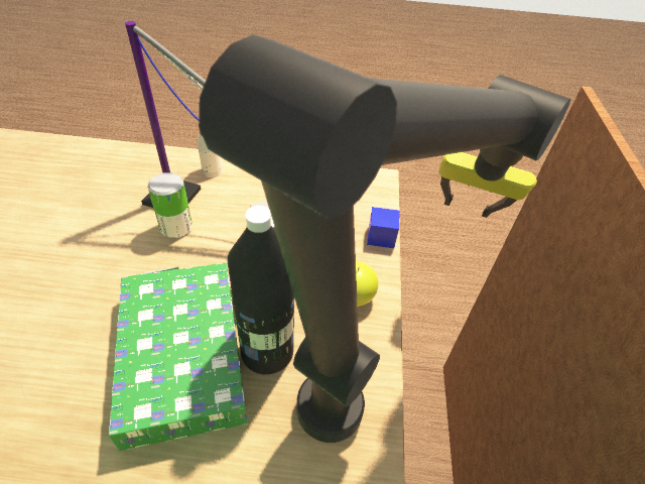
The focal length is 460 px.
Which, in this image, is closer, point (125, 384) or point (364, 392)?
point (125, 384)

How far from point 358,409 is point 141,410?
0.998ft

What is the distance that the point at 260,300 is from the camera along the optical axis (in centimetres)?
59.1

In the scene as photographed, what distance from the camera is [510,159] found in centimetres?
58.8

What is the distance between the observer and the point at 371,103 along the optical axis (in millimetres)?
230

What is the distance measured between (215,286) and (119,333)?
6.46 inches

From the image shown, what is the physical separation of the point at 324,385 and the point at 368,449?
16.9cm

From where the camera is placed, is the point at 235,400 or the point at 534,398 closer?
the point at 235,400

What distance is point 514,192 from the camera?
0.677 meters

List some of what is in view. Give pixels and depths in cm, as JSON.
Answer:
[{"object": "cube", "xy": [383, 227], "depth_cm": 90.5}, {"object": "box", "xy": [175, 357], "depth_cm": 68.6}, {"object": "can", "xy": [170, 205], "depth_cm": 86.5}, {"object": "bottle", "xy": [261, 295], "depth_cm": 58.4}]

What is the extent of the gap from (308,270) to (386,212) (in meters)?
0.614

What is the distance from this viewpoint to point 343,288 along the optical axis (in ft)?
1.244

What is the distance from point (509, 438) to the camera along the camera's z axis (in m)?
1.107

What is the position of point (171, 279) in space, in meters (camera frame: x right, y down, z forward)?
(-0.260, 0.065, 0.787)

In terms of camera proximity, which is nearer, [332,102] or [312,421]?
[332,102]

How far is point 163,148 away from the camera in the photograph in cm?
92.0

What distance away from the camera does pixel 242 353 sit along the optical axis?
2.377ft

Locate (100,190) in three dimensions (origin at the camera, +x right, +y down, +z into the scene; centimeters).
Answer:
(-49.9, -11.6, 102.1)
